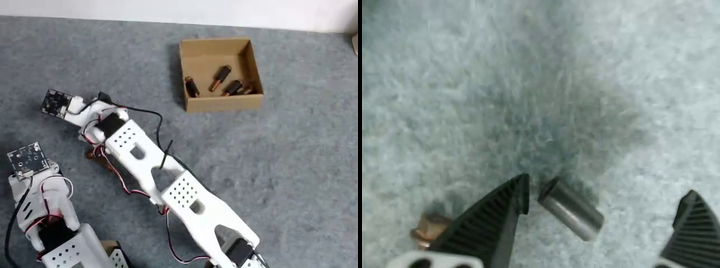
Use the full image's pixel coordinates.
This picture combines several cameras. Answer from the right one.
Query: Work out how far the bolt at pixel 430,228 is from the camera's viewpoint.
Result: Its depth is about 0.11 m.
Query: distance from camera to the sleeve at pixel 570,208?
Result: About 0.13 m.
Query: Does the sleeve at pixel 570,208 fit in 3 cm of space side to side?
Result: Yes.
